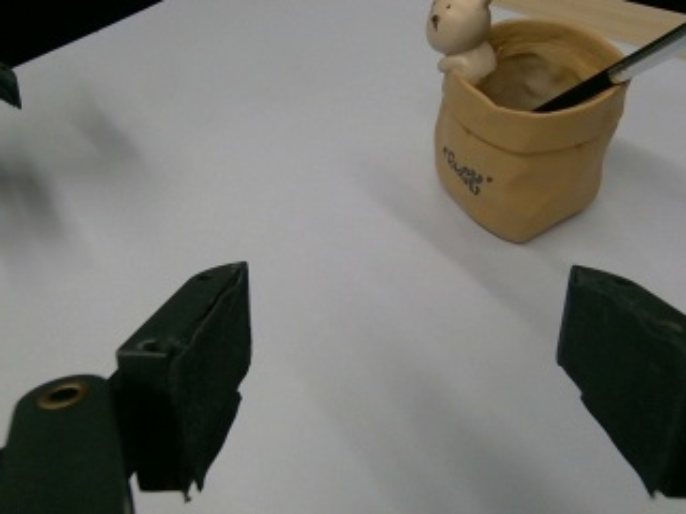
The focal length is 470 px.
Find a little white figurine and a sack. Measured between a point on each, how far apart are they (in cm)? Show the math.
Little white figurine: pixel (464, 37), depth ≈ 18.8 cm
Sack: pixel (528, 146), depth ≈ 18.3 cm
Offset in the image plane ≈ 5.2 cm
Depth offset = 18.8 - 18.3 = 0.5 cm
Total distance = sqrt(offset in the image plane^2 + depth offset^2) = sqrt(5.2^2 + 0.5^2) = 5.2 cm
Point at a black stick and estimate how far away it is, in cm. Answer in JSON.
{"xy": [646, 54], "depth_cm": 16.0}
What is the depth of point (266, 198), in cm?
28.4
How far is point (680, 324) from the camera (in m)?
0.07
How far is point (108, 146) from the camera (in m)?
0.35
